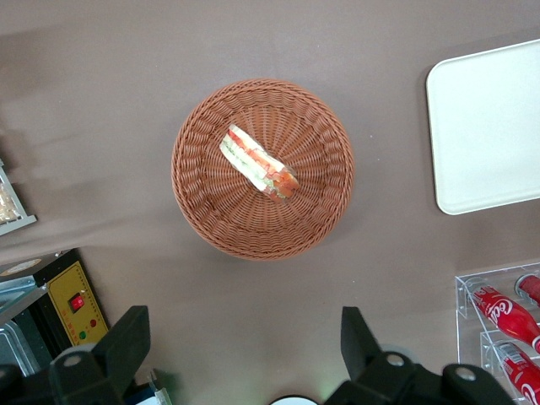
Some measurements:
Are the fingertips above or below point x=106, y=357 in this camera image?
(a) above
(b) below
(a)
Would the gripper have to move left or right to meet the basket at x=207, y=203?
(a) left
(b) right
(a)
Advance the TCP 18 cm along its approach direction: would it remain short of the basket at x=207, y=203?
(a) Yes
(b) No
(a)
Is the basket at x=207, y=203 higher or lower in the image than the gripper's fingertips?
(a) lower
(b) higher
(b)
